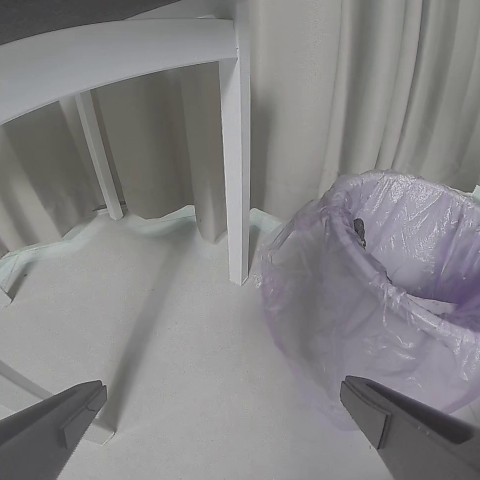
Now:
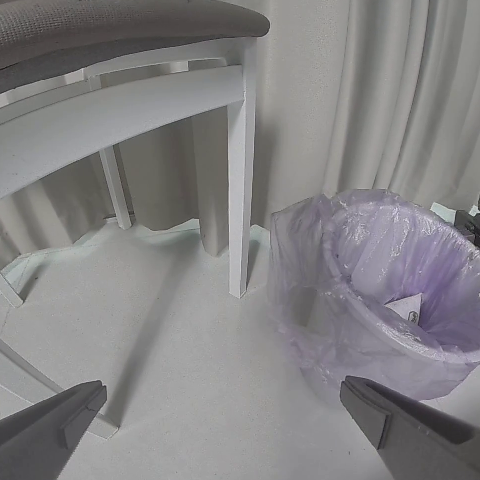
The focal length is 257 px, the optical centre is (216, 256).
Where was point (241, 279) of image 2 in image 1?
[242, 263]
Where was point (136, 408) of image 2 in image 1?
[133, 409]
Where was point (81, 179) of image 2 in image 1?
[67, 168]
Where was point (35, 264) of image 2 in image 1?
[23, 261]
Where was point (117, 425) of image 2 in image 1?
[113, 428]
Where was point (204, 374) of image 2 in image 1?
[207, 369]
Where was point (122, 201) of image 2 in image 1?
[113, 190]
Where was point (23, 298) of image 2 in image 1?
[12, 296]
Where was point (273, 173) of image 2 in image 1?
[270, 152]
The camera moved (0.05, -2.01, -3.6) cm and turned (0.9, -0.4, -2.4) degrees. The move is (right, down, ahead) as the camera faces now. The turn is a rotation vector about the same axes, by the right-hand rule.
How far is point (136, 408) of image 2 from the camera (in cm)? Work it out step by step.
Same point in image 1: (133, 409)
Lens distortion: too large to triangulate
Estimated depth ≈ 35.5 cm
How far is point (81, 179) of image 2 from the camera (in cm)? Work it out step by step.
Same point in image 1: (67, 168)
Lens distortion: too large to triangulate
Estimated depth ≈ 56.6 cm
